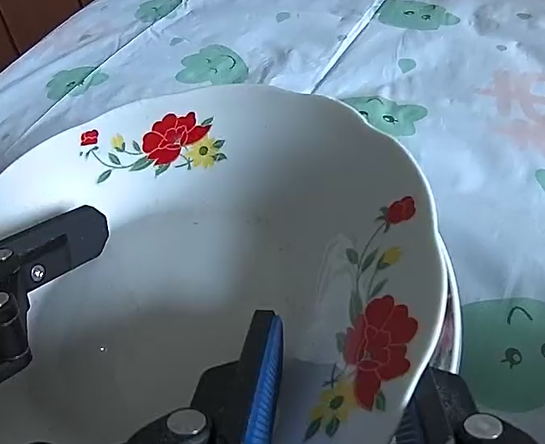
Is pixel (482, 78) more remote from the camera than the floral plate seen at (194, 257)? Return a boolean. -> true
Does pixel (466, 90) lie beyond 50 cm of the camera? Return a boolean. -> false
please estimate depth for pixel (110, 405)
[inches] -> Maybe 6 in.
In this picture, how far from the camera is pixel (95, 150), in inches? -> I'd say 8 in.
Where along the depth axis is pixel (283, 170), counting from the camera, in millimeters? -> Its depth is about 172 mm.
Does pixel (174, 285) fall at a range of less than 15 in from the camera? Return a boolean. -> true
